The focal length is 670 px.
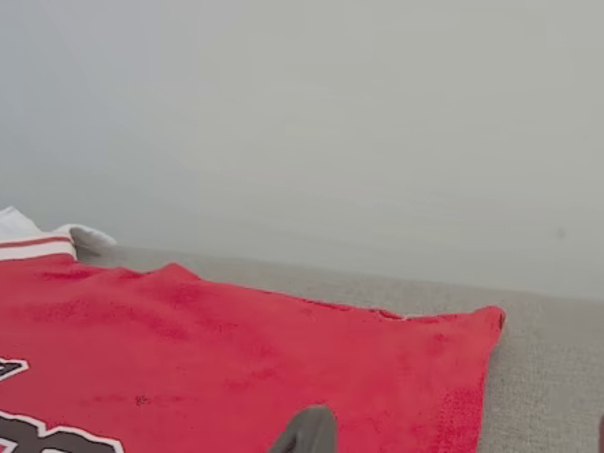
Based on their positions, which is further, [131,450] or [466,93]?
[466,93]

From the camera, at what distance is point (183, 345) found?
0.37 metres

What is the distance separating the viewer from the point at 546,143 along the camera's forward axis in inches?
22.15

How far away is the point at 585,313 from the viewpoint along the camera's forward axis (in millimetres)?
395

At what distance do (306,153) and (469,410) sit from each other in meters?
0.36

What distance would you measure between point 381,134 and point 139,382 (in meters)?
0.33

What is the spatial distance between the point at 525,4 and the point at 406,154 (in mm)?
157

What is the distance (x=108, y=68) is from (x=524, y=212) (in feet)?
1.23

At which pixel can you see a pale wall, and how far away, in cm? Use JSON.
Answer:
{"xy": [132, 25], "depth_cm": 61.0}

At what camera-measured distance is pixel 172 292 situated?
40.7cm

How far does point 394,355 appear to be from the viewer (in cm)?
34.9

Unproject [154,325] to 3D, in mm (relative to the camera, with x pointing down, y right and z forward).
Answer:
(54, -77, 387)

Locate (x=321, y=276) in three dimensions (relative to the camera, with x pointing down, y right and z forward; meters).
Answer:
(0.032, 0.013, 0.447)

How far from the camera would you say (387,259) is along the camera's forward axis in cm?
64.8

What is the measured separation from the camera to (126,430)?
317 millimetres

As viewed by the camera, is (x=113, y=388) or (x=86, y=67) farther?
(x=86, y=67)

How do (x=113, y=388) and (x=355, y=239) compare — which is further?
(x=355, y=239)

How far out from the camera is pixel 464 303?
0.41 m
